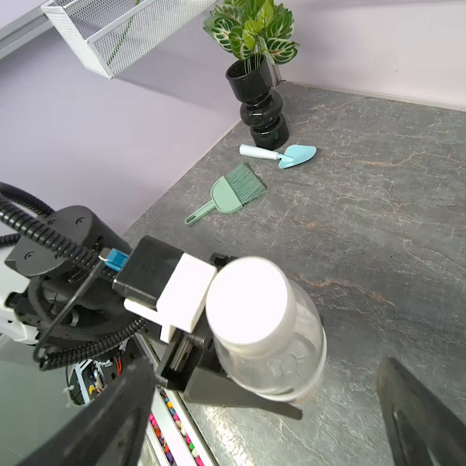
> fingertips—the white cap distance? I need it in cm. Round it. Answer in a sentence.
It's 3cm.
